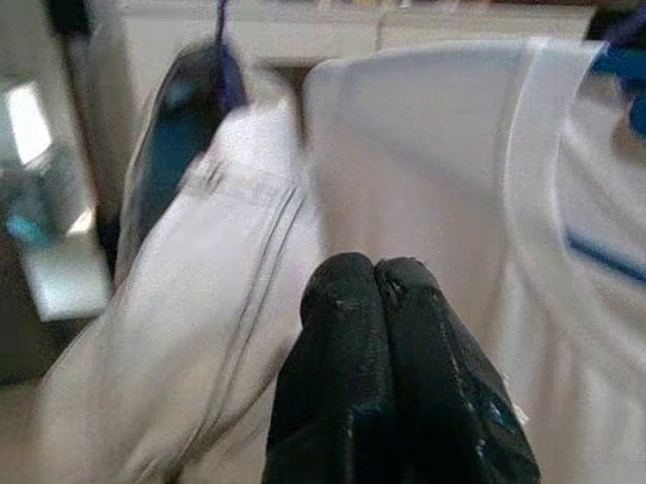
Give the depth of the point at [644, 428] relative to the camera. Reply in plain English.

Maybe 20 cm.

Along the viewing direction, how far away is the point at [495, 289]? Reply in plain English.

About 23 cm.

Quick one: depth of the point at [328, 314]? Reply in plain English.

Maybe 7 cm.

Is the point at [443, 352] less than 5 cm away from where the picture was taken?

Nope

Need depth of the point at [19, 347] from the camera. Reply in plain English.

Approximately 91 cm.

